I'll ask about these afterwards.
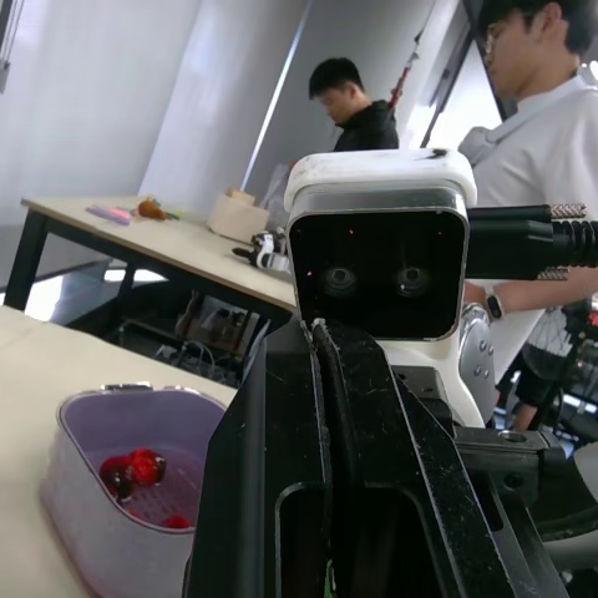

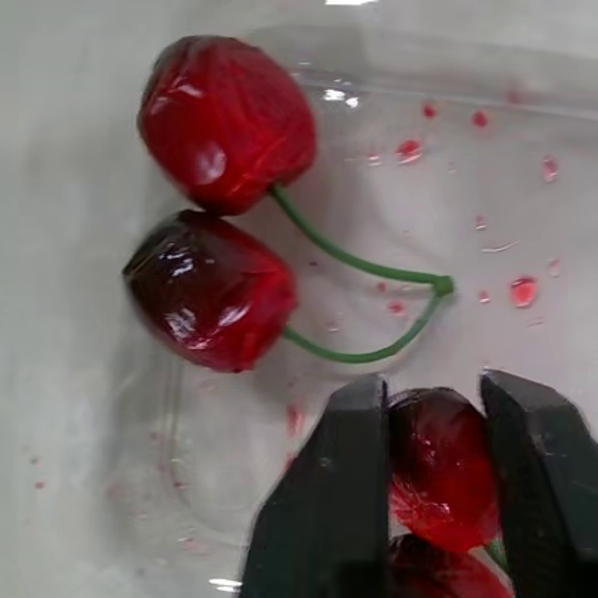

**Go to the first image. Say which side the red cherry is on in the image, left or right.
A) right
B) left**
B)

